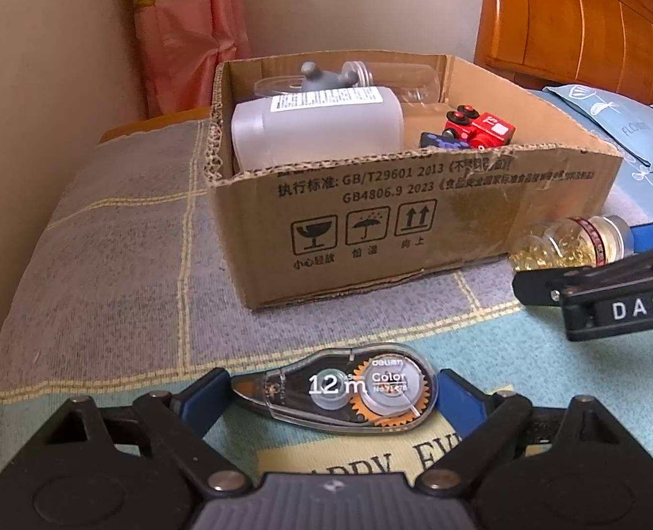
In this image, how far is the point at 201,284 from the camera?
0.637 ft

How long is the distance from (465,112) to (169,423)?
28.6cm

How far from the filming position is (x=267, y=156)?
0.551ft

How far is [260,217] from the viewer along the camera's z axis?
14.1 centimetres

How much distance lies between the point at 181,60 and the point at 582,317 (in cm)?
76.4

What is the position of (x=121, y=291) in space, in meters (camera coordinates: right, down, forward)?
(-0.119, 0.014, 0.187)

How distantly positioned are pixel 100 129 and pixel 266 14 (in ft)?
2.051

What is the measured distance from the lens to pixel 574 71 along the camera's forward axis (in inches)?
33.82

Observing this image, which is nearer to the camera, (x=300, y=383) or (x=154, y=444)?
(x=154, y=444)

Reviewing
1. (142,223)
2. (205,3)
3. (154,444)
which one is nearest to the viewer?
(154,444)

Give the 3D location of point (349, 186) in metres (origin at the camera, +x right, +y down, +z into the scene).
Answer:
(0.009, -0.031, 0.143)

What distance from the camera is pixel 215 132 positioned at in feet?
0.518

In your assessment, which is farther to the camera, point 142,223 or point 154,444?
point 142,223

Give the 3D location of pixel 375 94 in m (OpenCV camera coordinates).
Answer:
(0.024, -0.086, 0.168)

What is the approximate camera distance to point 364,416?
0.129 meters

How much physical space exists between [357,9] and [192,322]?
103.6 cm

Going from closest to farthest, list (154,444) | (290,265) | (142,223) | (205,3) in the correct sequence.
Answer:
(154,444), (290,265), (142,223), (205,3)

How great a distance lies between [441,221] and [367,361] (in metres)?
0.078

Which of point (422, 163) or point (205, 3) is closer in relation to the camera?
point (422, 163)

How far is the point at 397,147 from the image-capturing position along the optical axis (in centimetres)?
17.1

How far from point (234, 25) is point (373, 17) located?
484mm

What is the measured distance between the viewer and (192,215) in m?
0.236

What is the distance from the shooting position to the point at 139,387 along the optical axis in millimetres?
149
